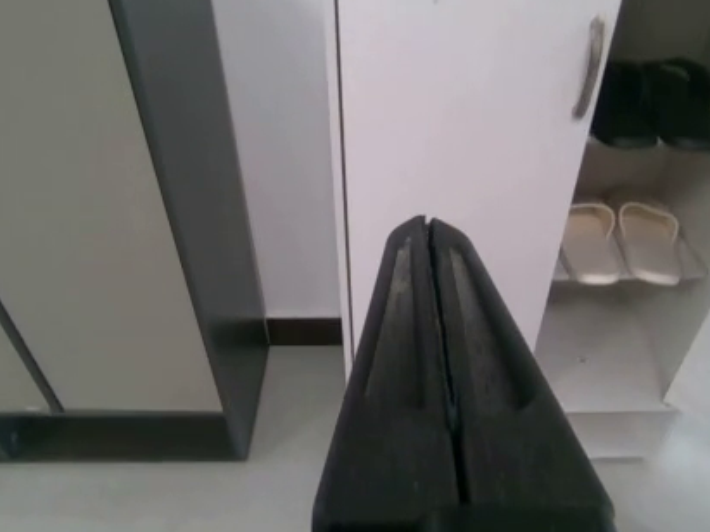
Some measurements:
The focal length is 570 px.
Which one is more in the foreground, the surface at x=595, y=144 or the surface at x=339, y=92?
A. the surface at x=339, y=92
B. the surface at x=595, y=144
Answer: A
Which one is more in the foreground, the surface at x=665, y=372 or the surface at x=353, y=66?
A. the surface at x=665, y=372
B. the surface at x=353, y=66
Answer: B
Which one is more in the foreground, the surface at x=622, y=299 or the surface at x=187, y=349?
A. the surface at x=622, y=299
B. the surface at x=187, y=349
Answer: B
From the camera's point of view, is the surface at x=173, y=356 more than 0.51 metres away?
A. No
B. Yes
Answer: B
Estimate the distance that separates the surface at x=622, y=299 and the surface at x=173, y=356.
A. 0.727 metres
B. 0.378 metres
C. 2.688 metres
D. 1.398 metres
Answer: A
How far does the surface at x=595, y=144 sit from the surface at x=339, y=92?
A. 0.815 metres
B. 0.284 metres
C. 0.481 metres
D. 1.382 metres
Answer: C
